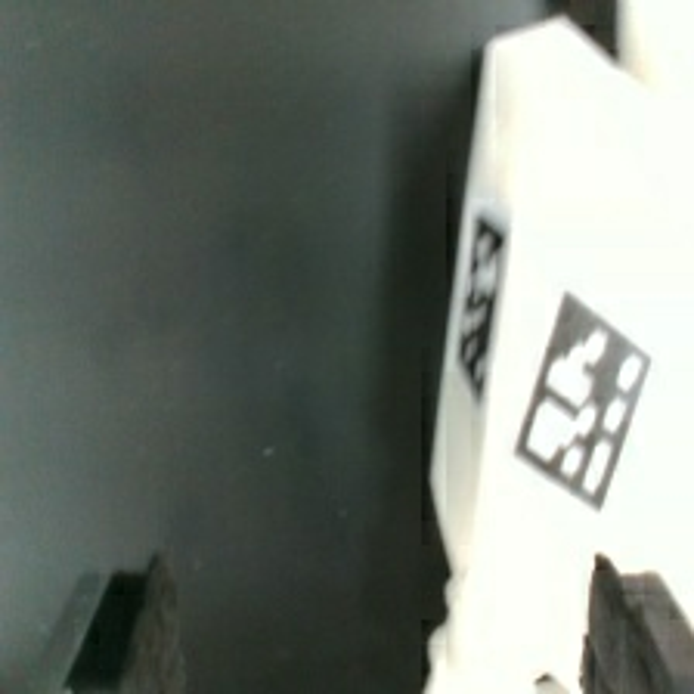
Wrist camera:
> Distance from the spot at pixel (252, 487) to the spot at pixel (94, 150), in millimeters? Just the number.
60
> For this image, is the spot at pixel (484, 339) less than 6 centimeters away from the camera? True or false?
false
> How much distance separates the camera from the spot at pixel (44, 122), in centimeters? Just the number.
11.4
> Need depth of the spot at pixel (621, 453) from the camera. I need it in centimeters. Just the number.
9.5
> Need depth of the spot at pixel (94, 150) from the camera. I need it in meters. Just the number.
0.116
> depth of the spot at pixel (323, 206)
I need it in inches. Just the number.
4.7
